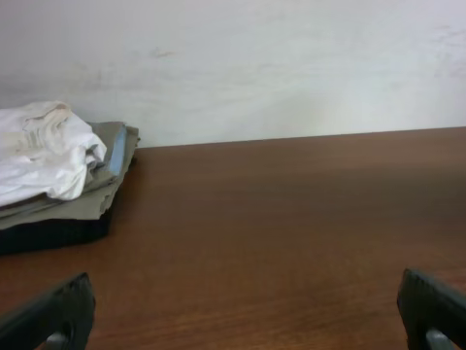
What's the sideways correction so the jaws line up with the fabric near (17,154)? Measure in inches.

Left 11.6 in

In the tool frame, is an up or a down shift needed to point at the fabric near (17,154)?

Down

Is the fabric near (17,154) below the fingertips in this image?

No

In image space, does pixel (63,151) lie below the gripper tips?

No

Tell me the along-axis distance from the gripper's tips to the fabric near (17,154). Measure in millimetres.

About 299 mm

